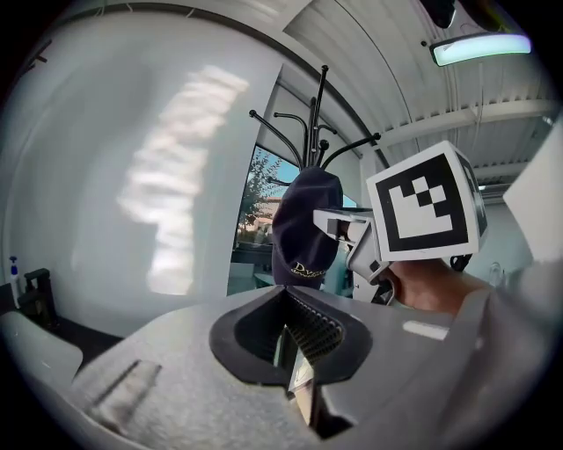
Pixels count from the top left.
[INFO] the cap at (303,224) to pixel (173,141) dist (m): 0.510
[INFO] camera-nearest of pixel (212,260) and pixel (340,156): pixel (212,260)
